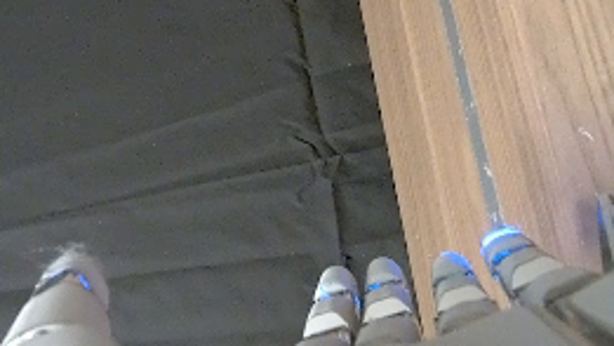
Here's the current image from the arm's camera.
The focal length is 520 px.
1000 millimeters — is the point at <137, 24> closer than that to the camera?
[A] Yes
[B] No
[A] Yes
Is the point at <398, 187> less than 900 millimeters from the camera?
[A] Yes
[B] No
[A] Yes
Find the distance between the point at <398, 187> and the point at <85, 76>.
[A] 880 millimeters
[B] 179 millimeters
[C] 305 millimeters
[D] 518 millimeters
[D] 518 millimeters
Please verify whether the lens is less than 300 millimeters from the point at <250, 158>.
[A] No
[B] Yes
[A] No
Has the point at <85, 76> got more than 400 millimeters of space between it and the camera?
[A] No
[B] Yes
[B] Yes
Can you tell how far the point at <48, 104> is from the camera?
[A] 774 millimeters
[B] 461 millimeters
[A] 774 millimeters
